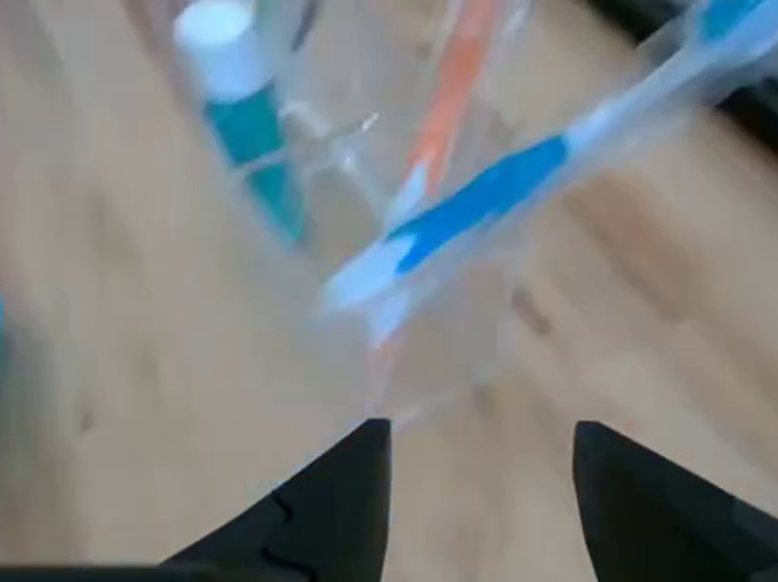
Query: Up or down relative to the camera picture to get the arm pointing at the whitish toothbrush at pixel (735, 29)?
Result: Up
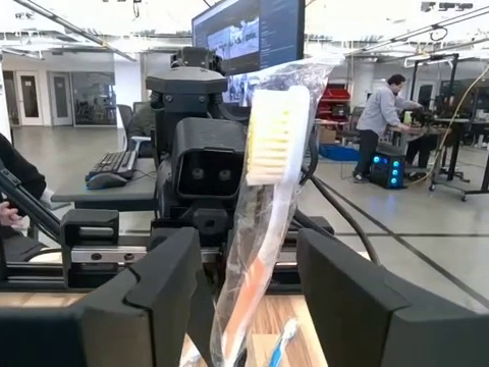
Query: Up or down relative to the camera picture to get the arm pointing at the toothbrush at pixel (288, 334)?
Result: Down
